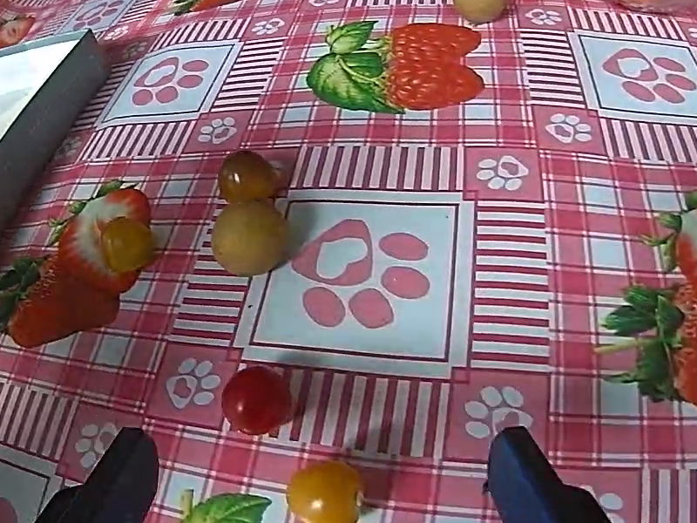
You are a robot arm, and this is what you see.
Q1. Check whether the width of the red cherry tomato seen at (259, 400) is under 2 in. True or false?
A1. true

